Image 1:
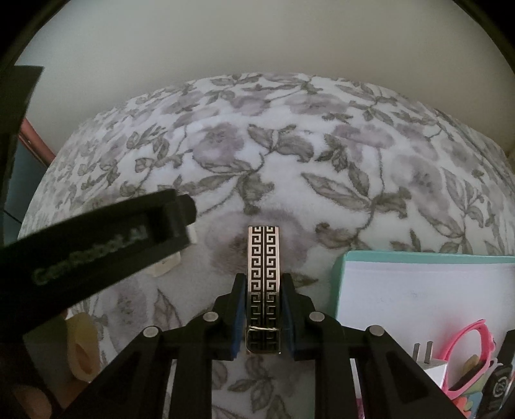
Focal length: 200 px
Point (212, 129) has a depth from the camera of 205mm.
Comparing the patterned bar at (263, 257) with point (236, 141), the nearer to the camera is the patterned bar at (263, 257).
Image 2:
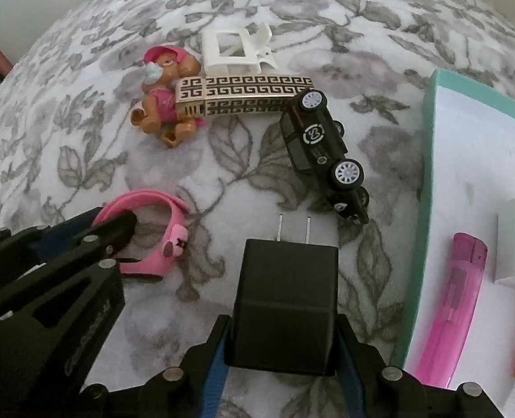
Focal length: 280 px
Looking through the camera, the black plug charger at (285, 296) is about 95mm away.
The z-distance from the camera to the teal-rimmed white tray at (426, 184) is 108mm.
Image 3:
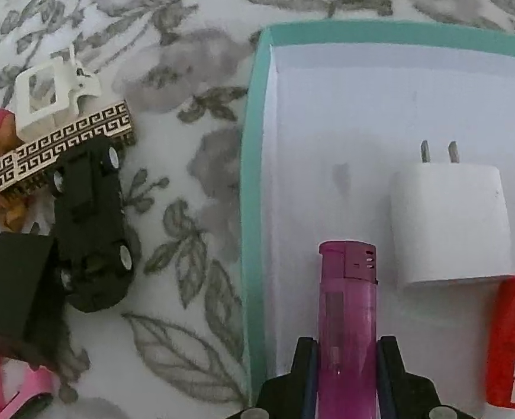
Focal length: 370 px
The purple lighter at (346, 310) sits 115mm from the camera.
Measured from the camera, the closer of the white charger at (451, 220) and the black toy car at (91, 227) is the white charger.
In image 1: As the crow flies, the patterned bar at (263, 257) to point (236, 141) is 130mm.
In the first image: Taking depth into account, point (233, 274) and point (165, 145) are 182mm apart.
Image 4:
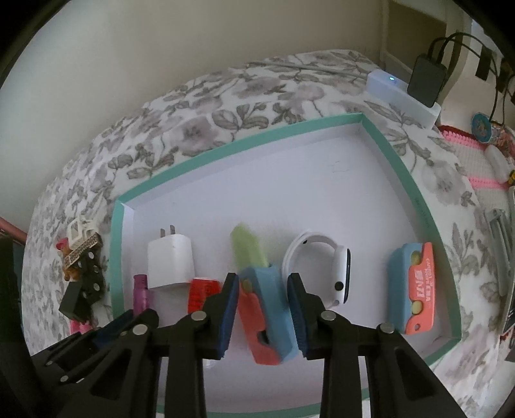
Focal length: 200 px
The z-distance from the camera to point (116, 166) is 262mm.
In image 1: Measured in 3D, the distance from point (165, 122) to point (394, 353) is 331mm.
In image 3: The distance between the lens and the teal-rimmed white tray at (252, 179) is 127mm.
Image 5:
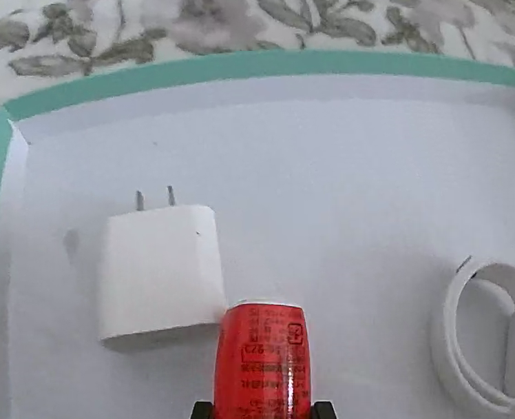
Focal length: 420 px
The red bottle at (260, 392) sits 99mm from the camera.
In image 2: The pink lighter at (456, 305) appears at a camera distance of 96mm.
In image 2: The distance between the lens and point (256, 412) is 106mm.
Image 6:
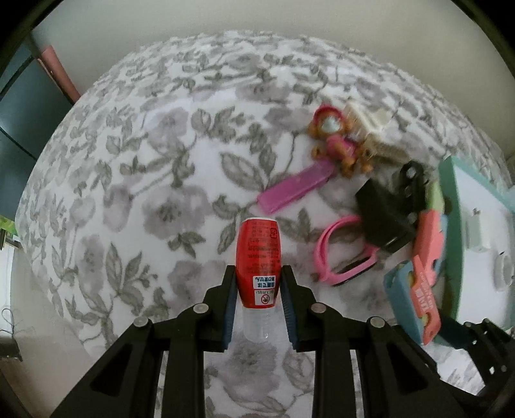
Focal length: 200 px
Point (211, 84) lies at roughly 242mm from the camera.
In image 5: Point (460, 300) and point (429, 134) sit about 85mm from each other.
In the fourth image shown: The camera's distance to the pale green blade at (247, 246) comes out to 139mm.
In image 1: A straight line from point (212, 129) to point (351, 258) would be 198mm long.
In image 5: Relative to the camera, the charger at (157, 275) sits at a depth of 128mm.
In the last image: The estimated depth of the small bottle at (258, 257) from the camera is 108mm.
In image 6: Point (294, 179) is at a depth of 173mm.
